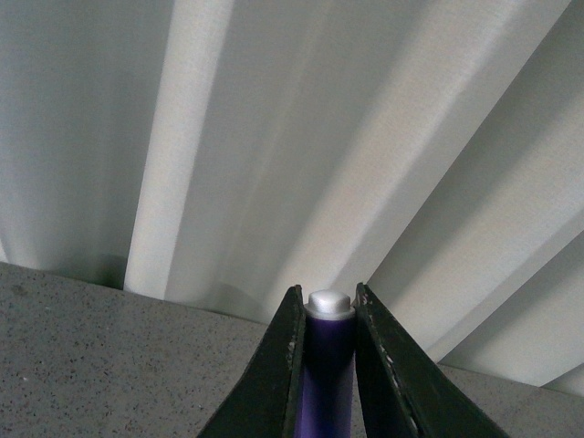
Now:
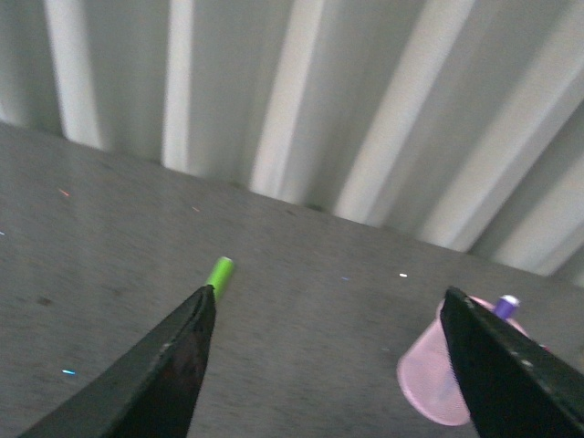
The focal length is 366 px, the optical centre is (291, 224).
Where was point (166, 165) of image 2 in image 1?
out of view
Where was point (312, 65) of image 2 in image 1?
out of view
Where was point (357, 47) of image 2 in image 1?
out of view
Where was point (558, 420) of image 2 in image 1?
on the gripper
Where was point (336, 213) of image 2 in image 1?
[124, 280]
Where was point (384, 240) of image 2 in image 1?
[191, 328]
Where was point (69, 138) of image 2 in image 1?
out of view
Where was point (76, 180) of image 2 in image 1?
out of view
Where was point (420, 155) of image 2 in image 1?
[238, 198]
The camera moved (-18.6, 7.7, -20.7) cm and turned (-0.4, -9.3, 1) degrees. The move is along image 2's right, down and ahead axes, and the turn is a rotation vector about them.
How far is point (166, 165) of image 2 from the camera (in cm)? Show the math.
In image 1: out of view, so can't triangulate
Estimated depth ≈ 58.0 cm
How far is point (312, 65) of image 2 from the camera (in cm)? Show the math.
In image 1: out of view, so can't triangulate
Estimated depth ≈ 44.6 cm
